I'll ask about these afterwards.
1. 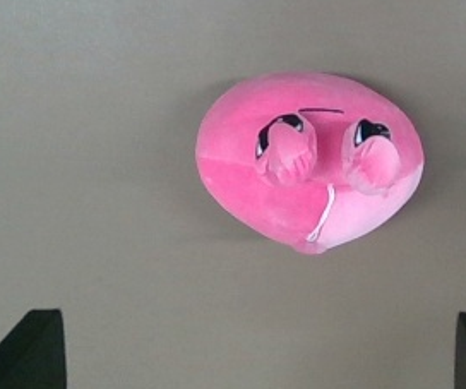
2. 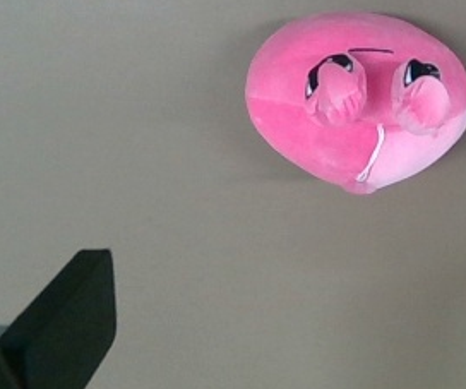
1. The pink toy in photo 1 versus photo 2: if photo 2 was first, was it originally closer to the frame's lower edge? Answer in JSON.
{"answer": "no"}
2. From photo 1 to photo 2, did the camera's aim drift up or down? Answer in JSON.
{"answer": "down"}
